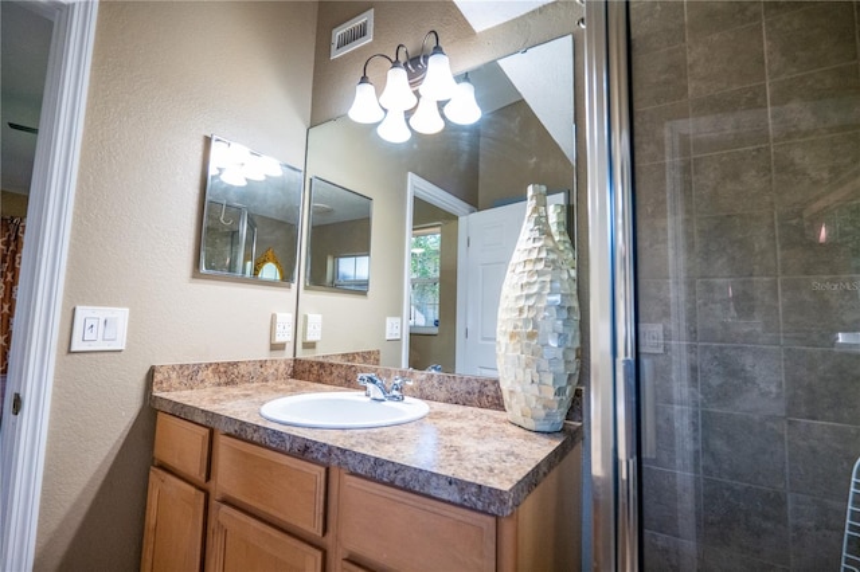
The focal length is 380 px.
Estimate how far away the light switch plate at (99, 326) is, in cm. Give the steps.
Opposite edges: (71, 329), (127, 329)
True span: about 15.7 cm
Span in pixels = 127 - 71 = 56 px
Distance = focal length * true span / span in pixels = 380 * 15.7 / 56 = 106.5 cm
